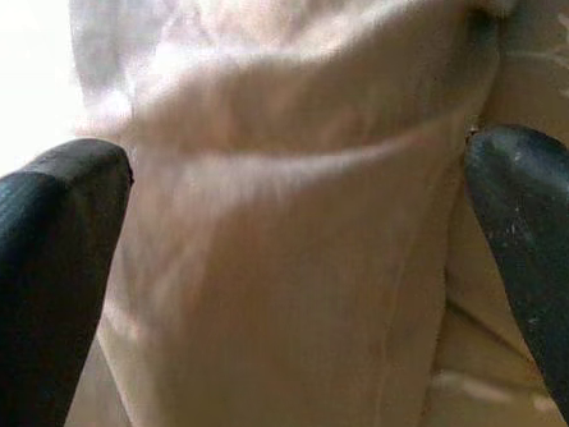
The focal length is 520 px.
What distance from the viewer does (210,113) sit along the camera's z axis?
0.140m

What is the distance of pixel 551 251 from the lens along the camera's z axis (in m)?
0.073

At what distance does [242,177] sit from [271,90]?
2.7 centimetres

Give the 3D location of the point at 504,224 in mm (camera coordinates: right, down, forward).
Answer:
(38, 2, 87)

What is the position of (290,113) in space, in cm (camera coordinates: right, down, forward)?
(0.2, -2.8, 14.4)

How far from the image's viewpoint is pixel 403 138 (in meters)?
0.161

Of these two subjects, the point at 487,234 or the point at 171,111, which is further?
the point at 171,111

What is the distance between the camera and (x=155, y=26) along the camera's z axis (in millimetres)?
169

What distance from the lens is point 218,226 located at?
0.131 m

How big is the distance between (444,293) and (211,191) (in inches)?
4.82

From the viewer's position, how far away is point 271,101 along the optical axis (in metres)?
0.143

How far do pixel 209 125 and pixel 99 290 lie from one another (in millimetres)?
63

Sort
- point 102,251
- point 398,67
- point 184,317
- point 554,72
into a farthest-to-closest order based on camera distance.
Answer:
1. point 554,72
2. point 398,67
3. point 184,317
4. point 102,251

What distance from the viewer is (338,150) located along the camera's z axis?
0.149 m

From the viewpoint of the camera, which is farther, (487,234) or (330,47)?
(330,47)

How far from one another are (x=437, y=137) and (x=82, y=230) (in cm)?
12.8

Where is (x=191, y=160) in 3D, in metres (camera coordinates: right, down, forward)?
(-0.025, -0.014, 0.138)

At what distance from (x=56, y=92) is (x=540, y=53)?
0.793 feet

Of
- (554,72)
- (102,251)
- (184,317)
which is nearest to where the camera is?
(102,251)

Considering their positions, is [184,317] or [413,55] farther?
[413,55]

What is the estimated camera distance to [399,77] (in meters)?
0.160

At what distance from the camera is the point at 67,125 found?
15.1cm

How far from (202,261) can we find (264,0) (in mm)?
90
